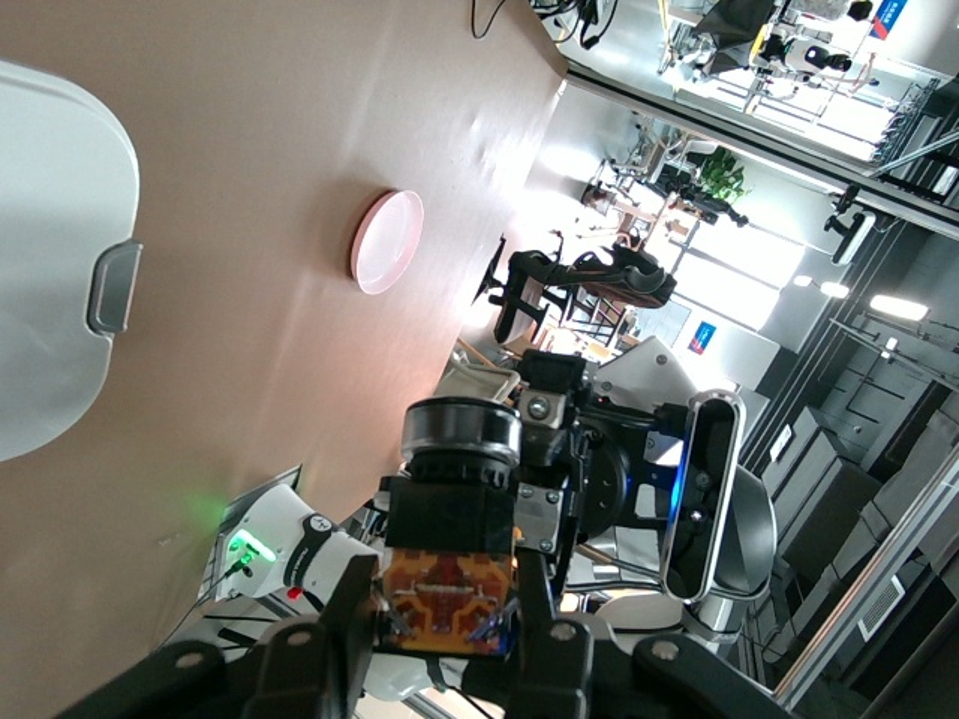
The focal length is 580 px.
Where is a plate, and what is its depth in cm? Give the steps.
Position in the image: (391, 228)
Opposite edges: (365, 292), (406, 191)
Size in pixels = √((406 − 365)² + (292 − 191)²) = 109 px
True size ≈ 18.3 cm
Distance = focal length × true size ÷ size in pixels = 580 × 18.3 ÷ 109 = 97.4 cm
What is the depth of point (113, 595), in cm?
77.6
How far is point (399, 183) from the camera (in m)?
0.945
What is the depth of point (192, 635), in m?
1.040
